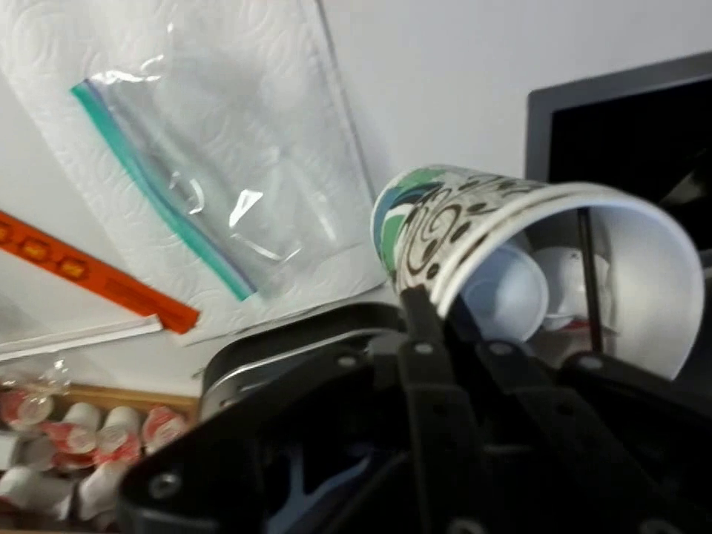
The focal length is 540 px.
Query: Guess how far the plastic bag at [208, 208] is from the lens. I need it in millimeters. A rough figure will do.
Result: Its depth is about 374 mm.
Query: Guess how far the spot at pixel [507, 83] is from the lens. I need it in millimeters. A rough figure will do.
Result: Its depth is about 364 mm.
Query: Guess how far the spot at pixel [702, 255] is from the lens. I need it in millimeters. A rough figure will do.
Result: Its depth is about 482 mm.
